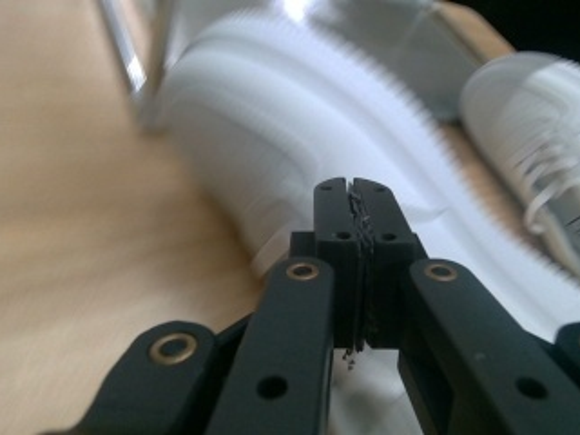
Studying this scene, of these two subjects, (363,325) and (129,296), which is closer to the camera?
(363,325)

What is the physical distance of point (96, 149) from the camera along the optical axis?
0.730 feet

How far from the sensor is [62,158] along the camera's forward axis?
0.694ft

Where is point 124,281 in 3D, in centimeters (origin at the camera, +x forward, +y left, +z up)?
(18.5, 7.5, -2.9)

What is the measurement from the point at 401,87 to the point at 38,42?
0.302m

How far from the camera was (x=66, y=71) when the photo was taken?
24.6cm

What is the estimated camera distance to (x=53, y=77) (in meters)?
0.240

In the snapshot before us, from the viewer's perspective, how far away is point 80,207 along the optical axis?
199 mm

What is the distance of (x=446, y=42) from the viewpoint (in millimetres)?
530

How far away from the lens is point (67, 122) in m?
0.225

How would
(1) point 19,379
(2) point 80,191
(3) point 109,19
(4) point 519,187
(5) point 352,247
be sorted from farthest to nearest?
1. (4) point 519,187
2. (3) point 109,19
3. (2) point 80,191
4. (1) point 19,379
5. (5) point 352,247

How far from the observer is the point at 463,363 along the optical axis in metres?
0.054

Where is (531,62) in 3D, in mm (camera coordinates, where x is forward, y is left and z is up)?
(322, -210, 135)

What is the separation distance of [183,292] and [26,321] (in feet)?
0.199

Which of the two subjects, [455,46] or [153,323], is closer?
[153,323]

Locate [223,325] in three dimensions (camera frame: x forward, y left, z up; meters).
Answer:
(0.188, 0.031, -0.051)

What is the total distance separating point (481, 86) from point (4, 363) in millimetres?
386

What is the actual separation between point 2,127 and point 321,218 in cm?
19.6

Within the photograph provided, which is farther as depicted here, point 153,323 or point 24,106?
point 24,106

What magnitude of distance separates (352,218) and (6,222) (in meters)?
0.166

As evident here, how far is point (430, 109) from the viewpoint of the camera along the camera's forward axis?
1.268ft

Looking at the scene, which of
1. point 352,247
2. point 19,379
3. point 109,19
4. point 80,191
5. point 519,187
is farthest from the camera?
point 519,187

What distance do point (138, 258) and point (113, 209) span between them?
3.1cm
